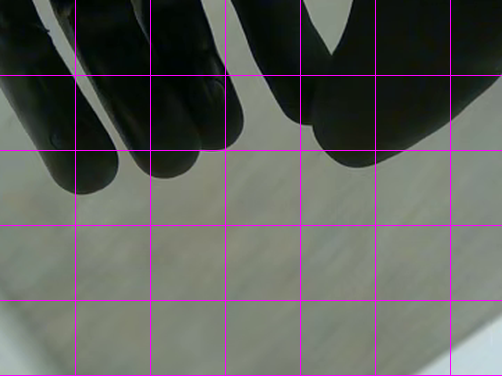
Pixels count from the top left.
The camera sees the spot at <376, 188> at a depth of 58cm.
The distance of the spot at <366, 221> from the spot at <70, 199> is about 31cm.
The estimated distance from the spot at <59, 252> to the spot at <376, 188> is 34cm.
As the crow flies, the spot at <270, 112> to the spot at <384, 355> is 29cm.
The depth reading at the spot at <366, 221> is 58cm.
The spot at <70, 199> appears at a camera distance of 57cm.
